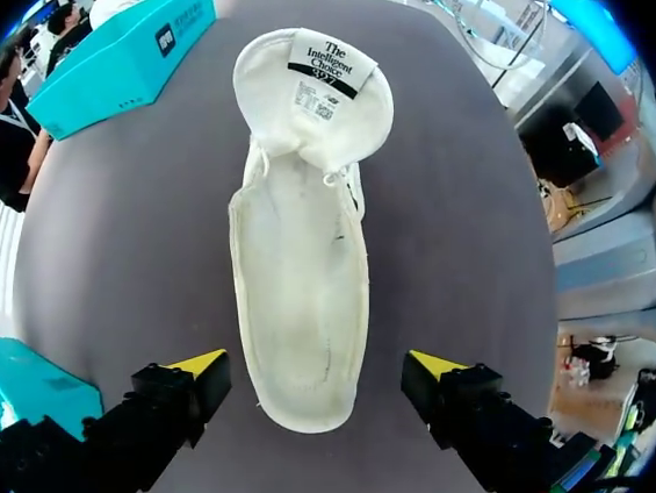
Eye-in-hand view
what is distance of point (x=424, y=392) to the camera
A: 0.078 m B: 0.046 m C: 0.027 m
A
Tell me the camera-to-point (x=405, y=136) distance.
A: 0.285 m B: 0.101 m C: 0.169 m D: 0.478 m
A
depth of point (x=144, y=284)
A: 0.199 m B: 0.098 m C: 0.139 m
A
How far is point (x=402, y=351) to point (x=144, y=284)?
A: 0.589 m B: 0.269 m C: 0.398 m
B
